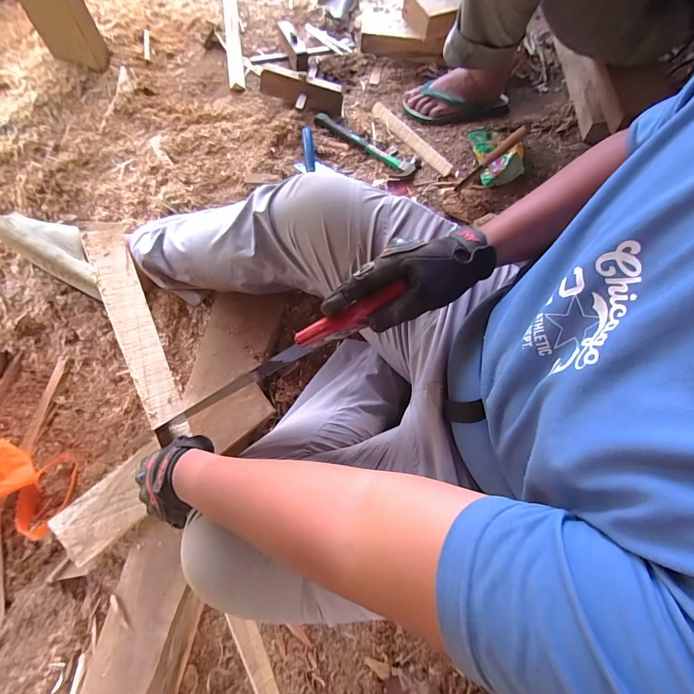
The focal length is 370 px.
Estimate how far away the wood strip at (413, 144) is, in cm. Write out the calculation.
Edge pixels: (372, 107), (453, 175)
True span ≈ 25.2 cm
Apparent span = sqrt((453 - 372)^2 + (175 - 107)^2) = 106 px
Depth = focal length * true span / apparent span = 370 * 25.2 / 106 = 88.0 cm
